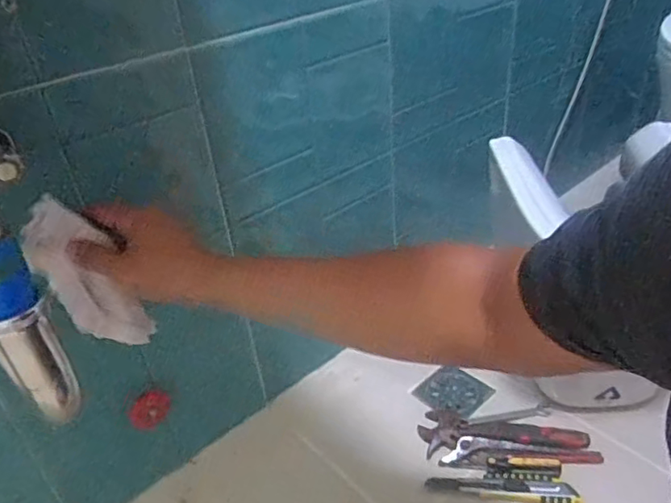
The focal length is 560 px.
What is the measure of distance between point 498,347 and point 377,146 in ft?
1.820

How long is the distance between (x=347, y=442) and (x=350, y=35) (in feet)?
1.978

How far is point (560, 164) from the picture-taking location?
1.573 meters

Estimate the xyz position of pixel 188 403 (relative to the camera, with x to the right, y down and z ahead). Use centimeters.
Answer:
(-21.4, 22.1, 81.0)

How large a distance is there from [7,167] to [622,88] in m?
1.458

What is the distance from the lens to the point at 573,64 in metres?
1.300

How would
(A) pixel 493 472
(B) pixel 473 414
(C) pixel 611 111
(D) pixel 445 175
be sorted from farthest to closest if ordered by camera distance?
(C) pixel 611 111 > (D) pixel 445 175 > (B) pixel 473 414 > (A) pixel 493 472

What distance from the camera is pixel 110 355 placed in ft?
2.433

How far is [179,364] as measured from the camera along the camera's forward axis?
2.609 ft

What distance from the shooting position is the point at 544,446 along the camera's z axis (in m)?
0.795

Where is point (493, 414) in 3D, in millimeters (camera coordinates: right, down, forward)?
(238, 247, 840)

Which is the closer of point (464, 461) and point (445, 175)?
point (464, 461)

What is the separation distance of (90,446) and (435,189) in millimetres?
685

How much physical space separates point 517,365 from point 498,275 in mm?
79

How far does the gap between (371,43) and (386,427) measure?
0.581 m

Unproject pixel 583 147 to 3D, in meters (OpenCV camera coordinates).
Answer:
(0.687, -0.289, 1.541)

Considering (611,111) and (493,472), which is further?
(611,111)

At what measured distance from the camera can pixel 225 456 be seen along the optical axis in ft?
2.667

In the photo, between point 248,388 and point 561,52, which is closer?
point 248,388

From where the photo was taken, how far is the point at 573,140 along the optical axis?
1533mm

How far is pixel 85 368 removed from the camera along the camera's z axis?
2.374 ft

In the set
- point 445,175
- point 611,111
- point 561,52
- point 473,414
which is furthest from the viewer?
point 611,111

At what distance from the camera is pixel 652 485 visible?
731 mm
